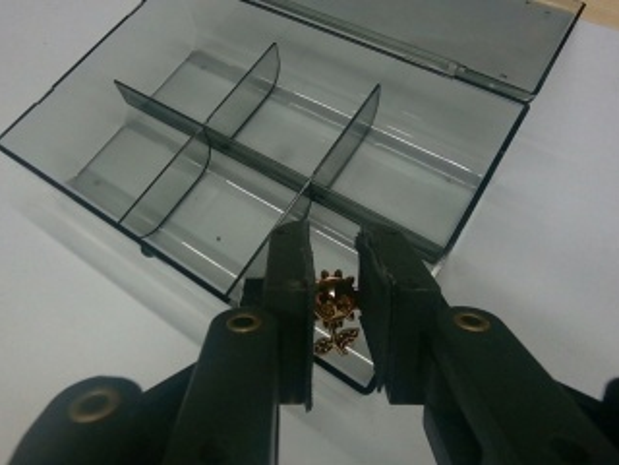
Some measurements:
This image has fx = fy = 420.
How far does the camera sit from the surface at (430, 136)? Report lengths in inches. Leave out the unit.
8.0
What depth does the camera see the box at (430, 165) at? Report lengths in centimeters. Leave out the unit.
19.7
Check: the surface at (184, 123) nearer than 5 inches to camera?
nope
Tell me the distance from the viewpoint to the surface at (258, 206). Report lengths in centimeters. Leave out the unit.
19.8
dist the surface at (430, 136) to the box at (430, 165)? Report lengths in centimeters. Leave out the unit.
1.6
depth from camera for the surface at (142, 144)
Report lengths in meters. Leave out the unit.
0.219
